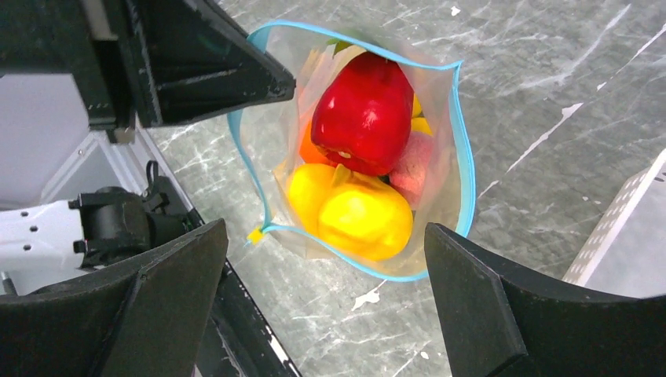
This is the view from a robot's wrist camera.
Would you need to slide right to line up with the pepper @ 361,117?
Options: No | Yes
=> Yes
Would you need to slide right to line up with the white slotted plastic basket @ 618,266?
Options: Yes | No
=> Yes
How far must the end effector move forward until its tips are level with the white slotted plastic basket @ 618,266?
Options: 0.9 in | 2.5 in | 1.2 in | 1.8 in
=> 2.5 in
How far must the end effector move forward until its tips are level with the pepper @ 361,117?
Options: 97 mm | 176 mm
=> 97 mm
